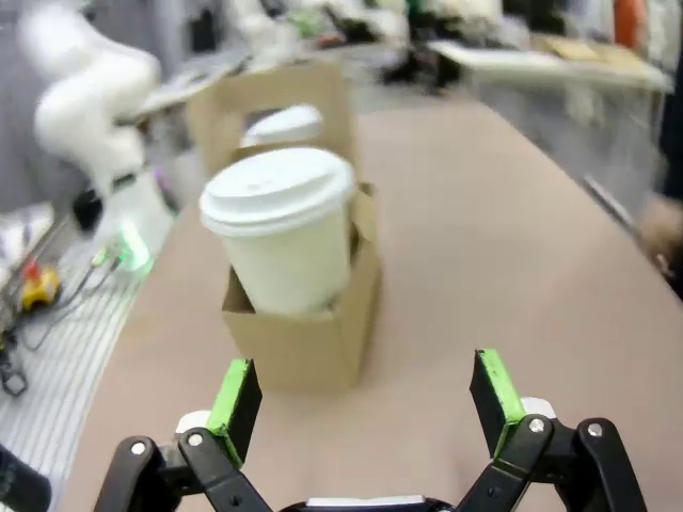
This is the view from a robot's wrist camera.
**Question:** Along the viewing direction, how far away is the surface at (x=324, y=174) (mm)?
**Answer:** The camera is 208 millimeters from the surface at (x=324, y=174).

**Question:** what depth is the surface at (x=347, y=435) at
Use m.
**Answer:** About 0.263 meters.

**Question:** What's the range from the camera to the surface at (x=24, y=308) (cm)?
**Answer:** That's 66.7 centimeters.

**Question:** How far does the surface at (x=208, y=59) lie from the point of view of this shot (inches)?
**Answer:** Somewhere near 100.8 inches.

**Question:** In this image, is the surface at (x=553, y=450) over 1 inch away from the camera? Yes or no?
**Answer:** Yes.

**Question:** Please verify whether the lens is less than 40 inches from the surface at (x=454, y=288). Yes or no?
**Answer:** Yes.

